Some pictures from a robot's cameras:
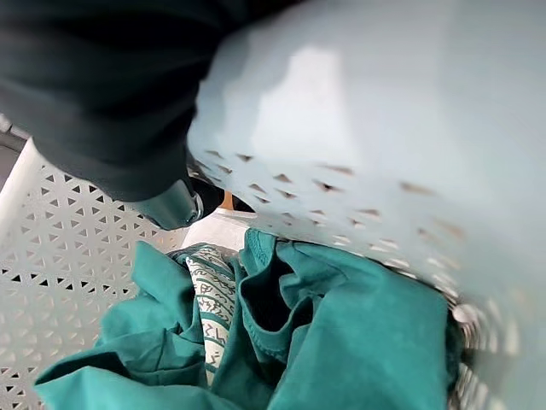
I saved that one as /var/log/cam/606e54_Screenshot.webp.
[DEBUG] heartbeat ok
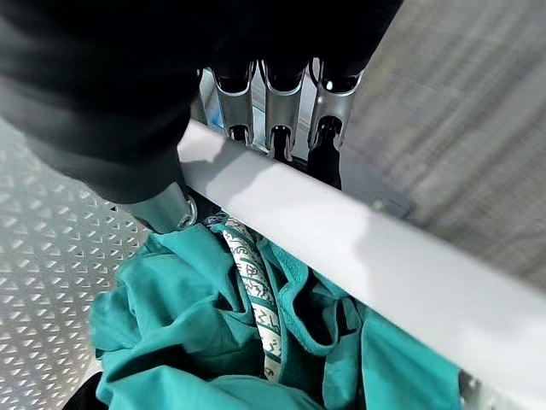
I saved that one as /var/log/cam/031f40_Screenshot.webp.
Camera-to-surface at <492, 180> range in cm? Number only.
67.0
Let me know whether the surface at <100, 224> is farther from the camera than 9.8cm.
yes
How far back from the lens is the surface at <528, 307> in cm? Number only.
6.4
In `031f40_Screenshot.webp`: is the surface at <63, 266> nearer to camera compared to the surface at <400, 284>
no
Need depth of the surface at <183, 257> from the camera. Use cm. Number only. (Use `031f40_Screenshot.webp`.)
15.5
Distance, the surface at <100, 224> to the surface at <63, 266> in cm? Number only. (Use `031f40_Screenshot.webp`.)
4.2
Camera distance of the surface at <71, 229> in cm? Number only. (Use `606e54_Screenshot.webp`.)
20.4
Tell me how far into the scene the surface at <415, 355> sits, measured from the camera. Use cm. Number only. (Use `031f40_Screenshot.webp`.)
10.1
